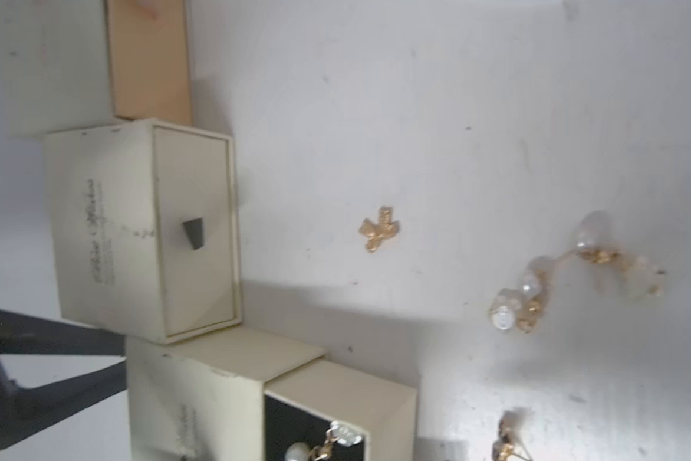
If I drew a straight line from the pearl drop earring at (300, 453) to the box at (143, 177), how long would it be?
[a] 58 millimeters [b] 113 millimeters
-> [b] 113 millimeters
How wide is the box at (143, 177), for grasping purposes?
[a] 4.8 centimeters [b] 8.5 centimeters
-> [b] 8.5 centimeters
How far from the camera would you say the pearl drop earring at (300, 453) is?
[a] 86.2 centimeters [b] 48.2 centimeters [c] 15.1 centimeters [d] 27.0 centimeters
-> [c] 15.1 centimeters
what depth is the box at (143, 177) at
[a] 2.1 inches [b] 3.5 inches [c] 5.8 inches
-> [c] 5.8 inches
